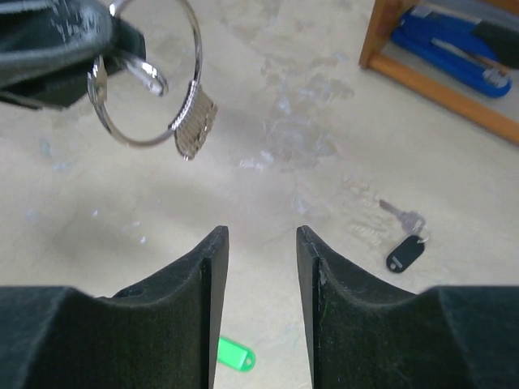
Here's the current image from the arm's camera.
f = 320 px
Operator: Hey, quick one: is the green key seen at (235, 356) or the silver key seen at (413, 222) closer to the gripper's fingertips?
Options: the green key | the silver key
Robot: the green key
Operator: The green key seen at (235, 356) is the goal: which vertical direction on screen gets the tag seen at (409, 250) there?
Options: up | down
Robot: down
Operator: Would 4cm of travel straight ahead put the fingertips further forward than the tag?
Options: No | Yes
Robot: No
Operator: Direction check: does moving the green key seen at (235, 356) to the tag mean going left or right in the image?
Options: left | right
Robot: right
